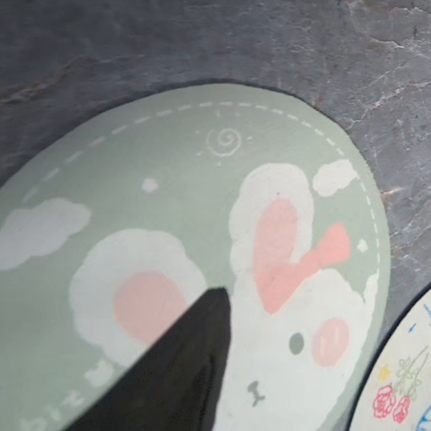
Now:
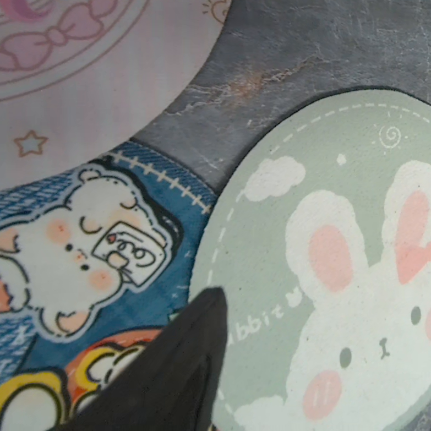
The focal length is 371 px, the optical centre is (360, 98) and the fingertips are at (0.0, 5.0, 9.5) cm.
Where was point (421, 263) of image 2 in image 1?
[295, 283]
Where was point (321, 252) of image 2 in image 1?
[137, 307]
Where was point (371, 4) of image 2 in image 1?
out of view
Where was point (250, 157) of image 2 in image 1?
out of view
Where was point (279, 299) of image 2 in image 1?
[74, 383]
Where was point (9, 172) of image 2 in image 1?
out of view
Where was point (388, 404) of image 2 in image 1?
out of view
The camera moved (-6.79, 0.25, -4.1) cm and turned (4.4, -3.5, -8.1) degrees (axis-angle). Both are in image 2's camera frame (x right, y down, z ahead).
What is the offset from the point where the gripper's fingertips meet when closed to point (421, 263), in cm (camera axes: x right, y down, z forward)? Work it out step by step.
In image 1: (295, 283)
Lens distortion: small
Without the rotation = (295, 283) rotated by (-4.4, 3.5, 8.1) degrees = (288, 308)
Parallax in x = 288 - 421 = -133 px
Pixels from centre = 288 - 360 = -72 px
Depth = (focal length * move right - pixels from centre * move ahead) / parallax = (371 * (-6.79) - (-72) * (-4.1)) / (-133) = (-2519.09 - 295.2) / (-133) = -2814.29 / (-133) = 21.2 cm
Right of the camera ≈ 3.5 cm
Down from the camera ≈ 8.9 cm
From the fingertips = (right, down, depth) - fingertips = (3.5, 8.9, 21.2) - (0.0, 5.0, 9.5) = (3.5, 3.9, 11.7) cm
Is that point where the fingertips would close? no
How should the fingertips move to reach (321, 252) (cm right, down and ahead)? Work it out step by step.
In image 1: (137, 307)
Lens distortion: small
Without the rotation = (137, 307) rotated by (-4.4, 3.5, 8.1) degrees = (129, 305)
Parallax in x = 129 - 321 = -192 px
Pixels from centre = 129 - 360 = -231 px
Depth = (focal length * move right - pixels from centre * move ahead) / parallax = (371 * (-6.79) - (-231) * (-4.1)) / (-192) = (-2519.09 - 947.1) / (-192) = -3466.19 / (-192) = 18.1 cm
Right of the camera ≈ -1.9 cm
Down from the camera ≈ 7.0 cm
From the fingertips = (right, down, depth) - fingertips = (-1.9, 7.0, 18.1) - (0.0, 5.0, 9.5) = (-1.9, 2.0, 8.6) cm
Is that point where the fingertips would close? no
